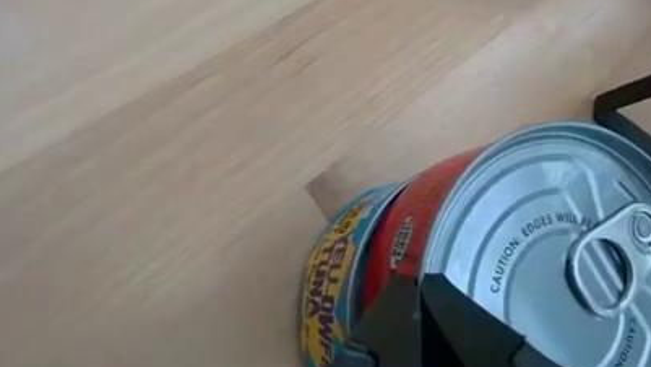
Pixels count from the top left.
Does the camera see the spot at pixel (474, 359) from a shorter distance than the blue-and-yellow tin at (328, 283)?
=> Yes.
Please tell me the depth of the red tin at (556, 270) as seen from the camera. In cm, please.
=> Approx. 12.0 cm.
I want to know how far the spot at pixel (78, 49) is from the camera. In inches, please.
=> Approx. 5.6 in.
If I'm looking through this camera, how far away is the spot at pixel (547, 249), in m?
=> Approx. 0.121 m.
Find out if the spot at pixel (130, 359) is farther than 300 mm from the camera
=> No.
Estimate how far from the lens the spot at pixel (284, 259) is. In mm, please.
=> Approx. 158 mm.
